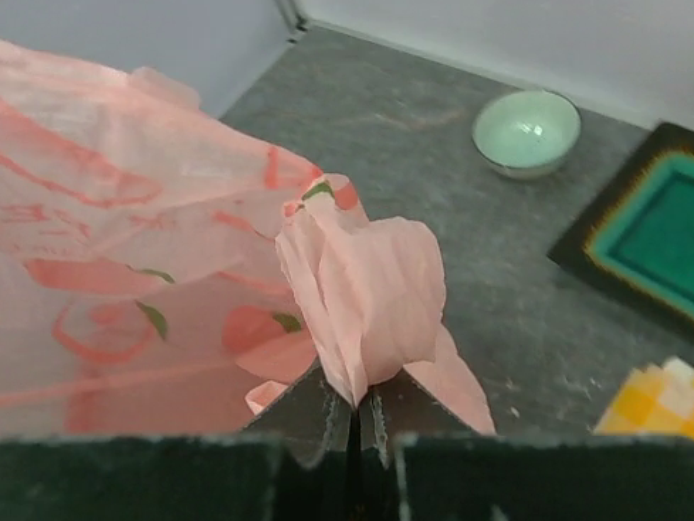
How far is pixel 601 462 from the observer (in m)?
0.032

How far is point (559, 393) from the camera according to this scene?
494 mm

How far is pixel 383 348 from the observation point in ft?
0.330

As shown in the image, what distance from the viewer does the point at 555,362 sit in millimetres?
509

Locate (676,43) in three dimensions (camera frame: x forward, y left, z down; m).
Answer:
(0.530, -0.325, -0.214)

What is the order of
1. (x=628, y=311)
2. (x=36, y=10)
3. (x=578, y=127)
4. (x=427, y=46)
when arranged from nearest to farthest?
1. (x=628, y=311)
2. (x=578, y=127)
3. (x=36, y=10)
4. (x=427, y=46)

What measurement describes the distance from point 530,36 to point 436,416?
66.9cm

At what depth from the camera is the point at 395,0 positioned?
2.499 ft

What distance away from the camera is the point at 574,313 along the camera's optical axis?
20.74 inches

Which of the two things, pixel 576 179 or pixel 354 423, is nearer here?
pixel 354 423

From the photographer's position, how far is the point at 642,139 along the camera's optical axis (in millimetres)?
597

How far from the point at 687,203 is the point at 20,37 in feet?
2.573

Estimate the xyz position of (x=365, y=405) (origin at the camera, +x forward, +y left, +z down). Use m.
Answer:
(0.091, -0.003, 0.024)

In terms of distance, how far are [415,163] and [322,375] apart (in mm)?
605

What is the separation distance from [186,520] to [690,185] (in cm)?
62.5

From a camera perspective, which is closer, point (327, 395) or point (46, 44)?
point (327, 395)

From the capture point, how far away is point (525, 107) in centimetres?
61.2

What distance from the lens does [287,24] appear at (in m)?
0.955

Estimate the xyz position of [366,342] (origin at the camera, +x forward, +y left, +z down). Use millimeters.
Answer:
(99, -4, 15)

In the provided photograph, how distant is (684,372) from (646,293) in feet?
0.252

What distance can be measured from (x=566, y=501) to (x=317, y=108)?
31.58 inches

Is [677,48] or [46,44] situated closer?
[677,48]

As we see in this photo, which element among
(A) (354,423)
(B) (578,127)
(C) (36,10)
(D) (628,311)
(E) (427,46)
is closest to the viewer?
(A) (354,423)
